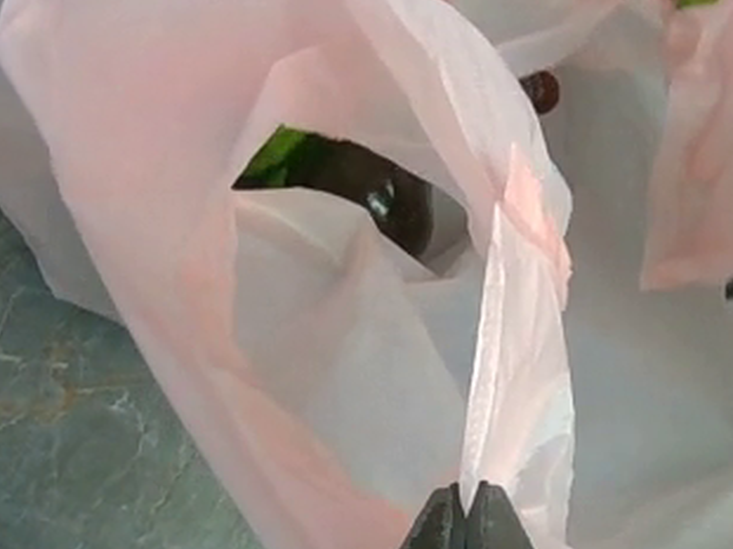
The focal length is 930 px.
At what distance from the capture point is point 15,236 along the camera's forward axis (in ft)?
1.21

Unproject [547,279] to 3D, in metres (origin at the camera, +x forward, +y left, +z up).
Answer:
(0.163, -0.032, -0.001)

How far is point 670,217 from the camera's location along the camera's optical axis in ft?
1.18

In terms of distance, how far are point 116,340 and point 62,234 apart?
4.4 cm

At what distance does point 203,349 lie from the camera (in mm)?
202

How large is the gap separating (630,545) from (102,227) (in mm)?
187

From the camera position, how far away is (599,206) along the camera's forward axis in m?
0.39

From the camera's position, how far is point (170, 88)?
0.689 ft

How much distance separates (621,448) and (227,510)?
156 millimetres

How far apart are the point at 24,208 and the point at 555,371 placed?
10.03 inches

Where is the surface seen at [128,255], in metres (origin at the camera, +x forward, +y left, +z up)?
(0.210, 0.051, 0.003)

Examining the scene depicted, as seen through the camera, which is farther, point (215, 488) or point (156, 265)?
point (215, 488)

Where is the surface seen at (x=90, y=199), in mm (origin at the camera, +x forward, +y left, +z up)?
(215, 60, 16)

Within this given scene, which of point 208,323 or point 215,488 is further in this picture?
point 215,488

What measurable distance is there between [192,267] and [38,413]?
17.5cm

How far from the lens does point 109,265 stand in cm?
21.1

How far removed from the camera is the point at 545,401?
0.528 ft

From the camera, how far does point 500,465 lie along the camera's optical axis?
147mm

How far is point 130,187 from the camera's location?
0.21 m

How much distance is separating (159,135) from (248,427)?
0.220ft
